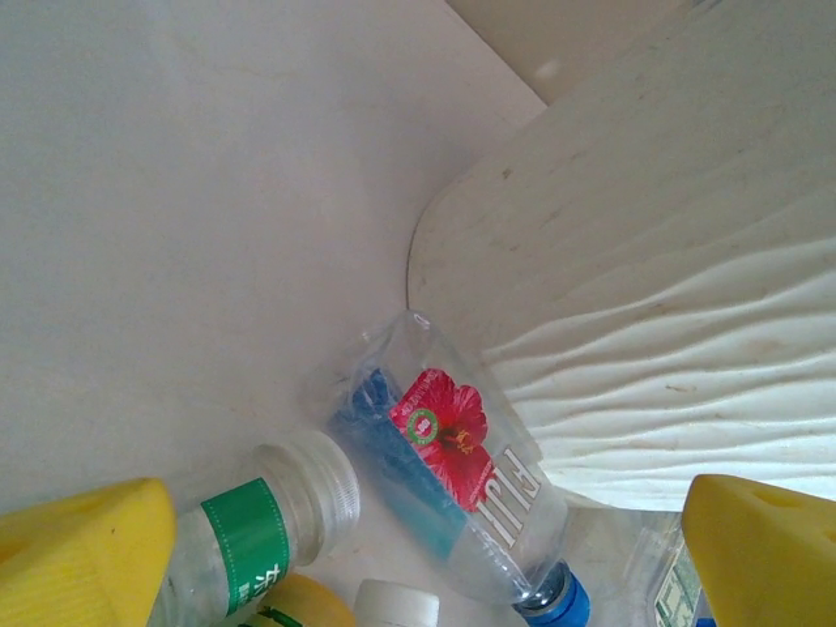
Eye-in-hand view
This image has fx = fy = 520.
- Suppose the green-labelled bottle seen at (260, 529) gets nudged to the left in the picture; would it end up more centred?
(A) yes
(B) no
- (B)
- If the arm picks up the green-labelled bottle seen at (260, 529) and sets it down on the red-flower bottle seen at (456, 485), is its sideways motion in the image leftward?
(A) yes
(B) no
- (B)
